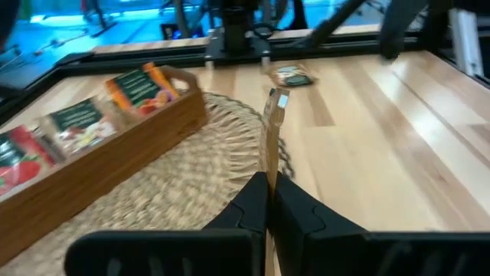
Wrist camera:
- Up/down (gripper camera) from the gripper's centerline to the wooden tray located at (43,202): down
- the wooden tray horizontal side vs hand: left
- the wooden tray forward distance from tips along the gripper's pointing direction: 77mm
